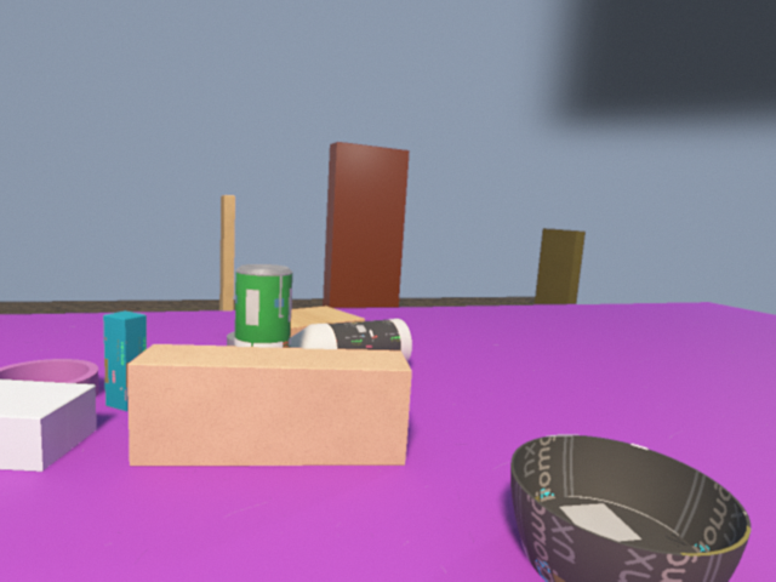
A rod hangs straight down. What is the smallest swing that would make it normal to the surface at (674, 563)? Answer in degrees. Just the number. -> 86
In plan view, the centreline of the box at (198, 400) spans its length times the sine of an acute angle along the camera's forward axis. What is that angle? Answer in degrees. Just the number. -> 7
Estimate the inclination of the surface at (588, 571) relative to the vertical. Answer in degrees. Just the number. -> 14
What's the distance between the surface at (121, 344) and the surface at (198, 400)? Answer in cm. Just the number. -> 13.3
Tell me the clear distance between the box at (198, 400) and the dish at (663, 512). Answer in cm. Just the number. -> 8.9
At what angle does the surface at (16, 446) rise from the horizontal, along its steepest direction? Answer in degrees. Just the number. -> 90
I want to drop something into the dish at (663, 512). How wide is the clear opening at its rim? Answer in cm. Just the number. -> 11.9
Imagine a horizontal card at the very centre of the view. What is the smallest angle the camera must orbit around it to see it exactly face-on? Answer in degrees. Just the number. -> 81
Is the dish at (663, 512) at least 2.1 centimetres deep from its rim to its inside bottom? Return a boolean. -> True
